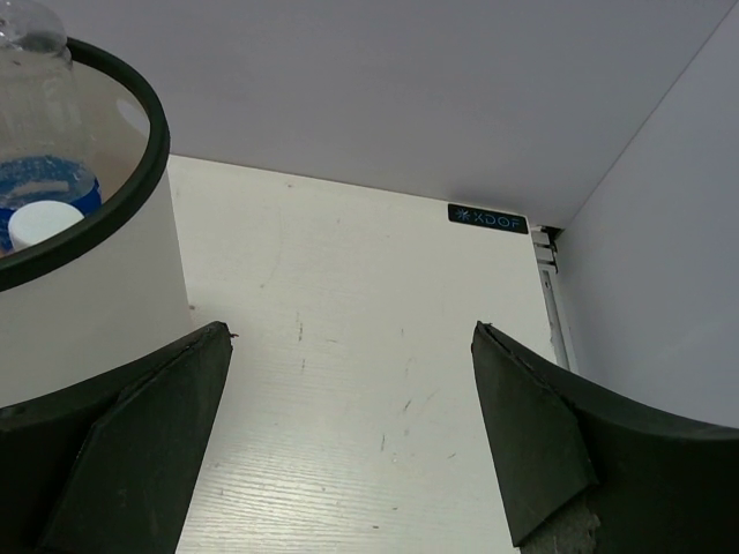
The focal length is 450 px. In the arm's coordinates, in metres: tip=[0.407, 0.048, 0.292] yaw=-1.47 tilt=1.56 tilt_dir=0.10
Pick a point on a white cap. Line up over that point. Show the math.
White cap: at (39, 219)
Going straight down, the gripper lands at: (309, 512)
Offset right in the picture ≈ -0.146 m
Offset up in the picture ≈ 0.074 m
Picture right, in the arm's axes = (cos(yaw), sin(yaw)) = (cos(-1.47), sin(-1.47)) = (0.101, -0.995)
Picture up, in the arm's axes = (-sin(yaw), cos(yaw)) = (0.995, 0.101)
Move = offset right * picture right + offset up * picture up = -0.146 * (0.101, -0.995) + 0.074 * (0.995, 0.101) = (0.059, 0.153) m
Target = tip + move = (0.407, 0.048) + (0.059, 0.153) = (0.466, 0.201) m
Length of the move = sqrt(0.059^2 + 0.153^2) = 0.164 m
Lined up before the move (within 0.02 m)? 0.164 >= 0.02, so no
